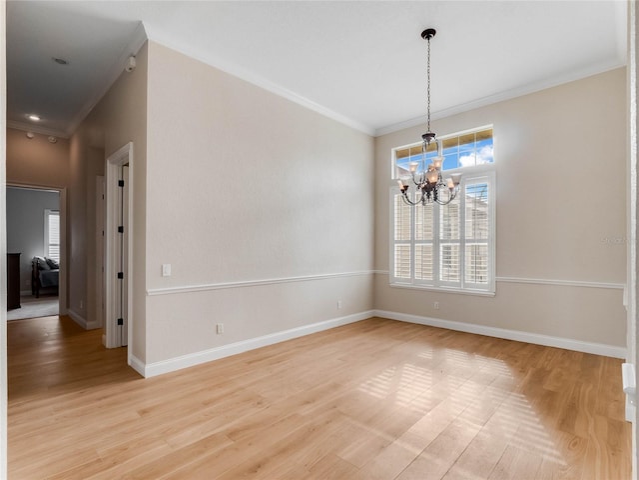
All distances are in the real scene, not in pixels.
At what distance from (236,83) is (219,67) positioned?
0.84 feet

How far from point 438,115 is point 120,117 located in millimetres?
4609

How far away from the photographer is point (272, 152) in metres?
4.36

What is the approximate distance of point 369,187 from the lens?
611 centimetres

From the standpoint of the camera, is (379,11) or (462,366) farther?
(462,366)

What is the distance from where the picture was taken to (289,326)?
14.9 feet

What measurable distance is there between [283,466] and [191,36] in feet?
12.8

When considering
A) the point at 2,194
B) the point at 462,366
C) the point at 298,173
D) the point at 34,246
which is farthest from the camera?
the point at 34,246

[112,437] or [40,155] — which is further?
[40,155]

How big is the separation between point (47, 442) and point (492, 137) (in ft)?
19.3

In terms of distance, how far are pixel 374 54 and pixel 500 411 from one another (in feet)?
12.3

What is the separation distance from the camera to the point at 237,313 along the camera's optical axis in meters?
3.93

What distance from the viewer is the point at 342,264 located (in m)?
5.50

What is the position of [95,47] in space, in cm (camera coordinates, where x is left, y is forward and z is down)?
(243, 351, -208)

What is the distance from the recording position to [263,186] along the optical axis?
4.24m

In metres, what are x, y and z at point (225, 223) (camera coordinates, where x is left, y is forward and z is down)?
(1.11, 3.82, -0.19)

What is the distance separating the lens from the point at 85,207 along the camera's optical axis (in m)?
5.12

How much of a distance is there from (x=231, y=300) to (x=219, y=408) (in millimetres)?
1424

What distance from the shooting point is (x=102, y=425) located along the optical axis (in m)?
2.38

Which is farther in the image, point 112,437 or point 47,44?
point 47,44

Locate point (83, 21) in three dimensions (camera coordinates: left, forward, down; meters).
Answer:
(2.27, 3.12, -2.10)

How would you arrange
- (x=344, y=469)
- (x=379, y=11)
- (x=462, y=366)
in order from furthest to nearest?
1. (x=462, y=366)
2. (x=379, y=11)
3. (x=344, y=469)

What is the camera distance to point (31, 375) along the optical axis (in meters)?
3.26
